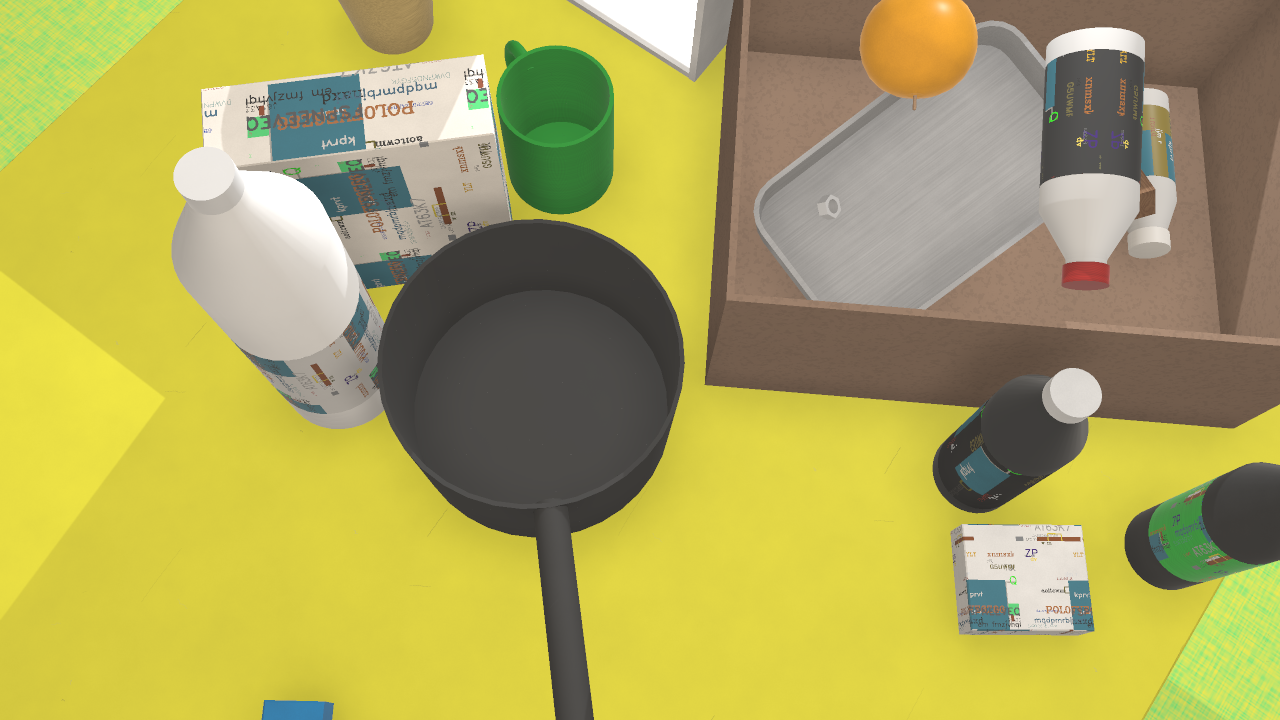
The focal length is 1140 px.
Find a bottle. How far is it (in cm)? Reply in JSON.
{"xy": [1091, 147], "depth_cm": 74.3}
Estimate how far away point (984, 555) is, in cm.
79.4
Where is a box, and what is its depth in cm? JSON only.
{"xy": [1021, 580], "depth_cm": 78.9}
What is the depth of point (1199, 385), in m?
0.78
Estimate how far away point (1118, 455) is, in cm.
85.2
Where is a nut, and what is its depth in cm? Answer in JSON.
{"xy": [832, 206], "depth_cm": 87.0}
